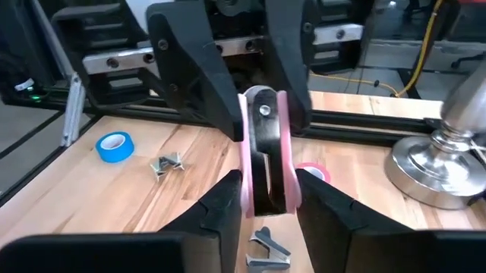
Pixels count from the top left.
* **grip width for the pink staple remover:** 0.022 meters
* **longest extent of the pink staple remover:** 0.056 meters
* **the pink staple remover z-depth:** 0.108 meters
